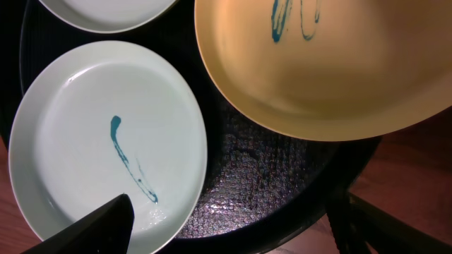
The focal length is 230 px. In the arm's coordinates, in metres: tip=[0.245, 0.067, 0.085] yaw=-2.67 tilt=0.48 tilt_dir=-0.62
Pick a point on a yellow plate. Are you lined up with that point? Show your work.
Yellow plate: at (330, 68)
Spot straight below the gripper: (250, 168)
Gap right in the image ≈ 0.055 m
Gap up in the image ≈ 0.073 m
Image right, in the arm's axes = (cos(yaw), sin(yaw)) = (cos(-2.67), sin(-2.67)) = (-0.891, -0.454)
Image up, in the arm's axes = (-sin(yaw), cos(yaw)) = (0.454, -0.891)
Move = gap right × image right + gap up × image up = 0.055 × (-0.891, -0.454) + 0.073 × (0.454, -0.891) = (-0.016, -0.090) m
New position = tip + move = (0.245, 0.067) + (-0.016, -0.090) = (0.229, -0.023) m
Distance to move = √((-0.016)² + (-0.090)²) = 0.091 m
Lined up (within 0.02 m)? 0.091 ≥ 0.02, so no
